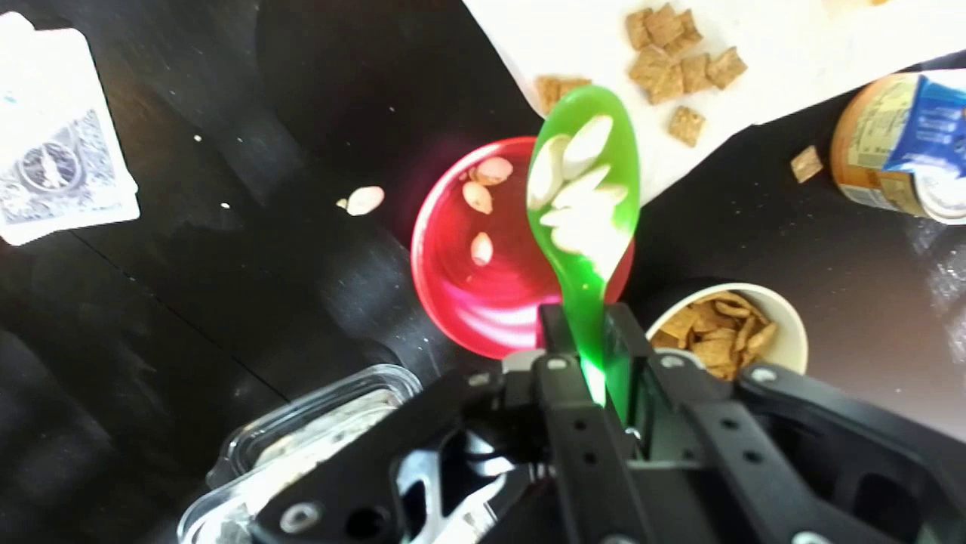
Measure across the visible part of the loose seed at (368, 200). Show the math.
Physical size ≈ 2.1 cm
Endpoints: (346, 203), (384, 198)
Size in pixels = sqrt((384 - 346)^2 + (203 - 198)^2) = 38 px
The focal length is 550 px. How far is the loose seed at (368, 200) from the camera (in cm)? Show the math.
Depth = focal length * physical size / size in pixels = 550 * 2.1 / 38 = 30.4 cm
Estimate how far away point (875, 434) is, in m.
0.100
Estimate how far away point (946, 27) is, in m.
0.346
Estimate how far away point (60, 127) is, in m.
0.264
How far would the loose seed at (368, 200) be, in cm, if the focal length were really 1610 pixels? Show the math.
Depth = focal length * physical size / size in pixels = 1610 * 2.1 / 38 = 89.0 cm
